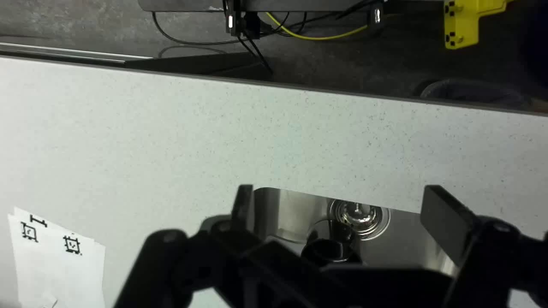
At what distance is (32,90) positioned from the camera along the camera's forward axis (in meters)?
0.532

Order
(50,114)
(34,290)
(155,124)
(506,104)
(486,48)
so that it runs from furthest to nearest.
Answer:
(486,48) > (506,104) > (34,290) > (50,114) > (155,124)

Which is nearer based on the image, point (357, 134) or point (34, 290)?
point (357, 134)

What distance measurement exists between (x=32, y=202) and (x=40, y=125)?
0.587ft

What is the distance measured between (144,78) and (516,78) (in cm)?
125.3

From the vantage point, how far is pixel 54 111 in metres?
0.536

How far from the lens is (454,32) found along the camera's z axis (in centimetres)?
44.1

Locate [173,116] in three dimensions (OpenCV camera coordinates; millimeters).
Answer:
(-156, -59, 482)

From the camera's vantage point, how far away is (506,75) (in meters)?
1.130

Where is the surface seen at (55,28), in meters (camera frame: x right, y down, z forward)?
(-1.095, -0.631, 1.567)

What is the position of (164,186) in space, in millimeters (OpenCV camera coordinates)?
(-188, 53, 531)

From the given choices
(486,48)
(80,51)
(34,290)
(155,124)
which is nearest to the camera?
(155,124)

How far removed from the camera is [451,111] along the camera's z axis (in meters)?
0.385

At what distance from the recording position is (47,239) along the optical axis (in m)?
0.653

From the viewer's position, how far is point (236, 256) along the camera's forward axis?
0.097m

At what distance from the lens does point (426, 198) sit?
156 millimetres

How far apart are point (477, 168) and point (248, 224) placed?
37.9 centimetres

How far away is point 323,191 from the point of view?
1.511 feet

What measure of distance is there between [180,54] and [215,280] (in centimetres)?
147.7

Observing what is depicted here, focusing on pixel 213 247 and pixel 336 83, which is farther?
pixel 336 83

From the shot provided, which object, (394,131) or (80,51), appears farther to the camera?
(80,51)

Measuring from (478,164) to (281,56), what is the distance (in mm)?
1024

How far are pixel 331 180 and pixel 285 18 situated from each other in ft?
3.042
